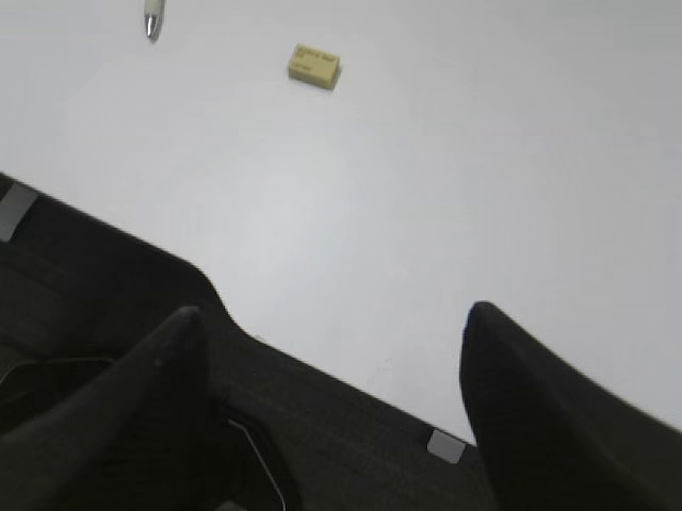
Input: Please tell me the depth of point (x=241, y=353) as seen from the camera.
[A] 41.6 inches [B] 22.4 inches
Output: A
Input: Give the depth of point (x=580, y=263) relative to the camera.
[A] 115.4 inches [B] 12.9 inches [C] 26.8 inches [D] 55.6 inches
Output: B
Input: Relative to point (x=148, y=356), how far back does point (x=87, y=316) sit?
[A] 37.7 inches [B] 22.1 inches [C] 64.4 inches
Output: A
Input: What is the Euclidean distance between point (x=87, y=316) and point (x=550, y=302)?
[A] 38.5 inches [B] 4.0 inches [C] 18.1 inches [D] 8.6 inches
Output: A
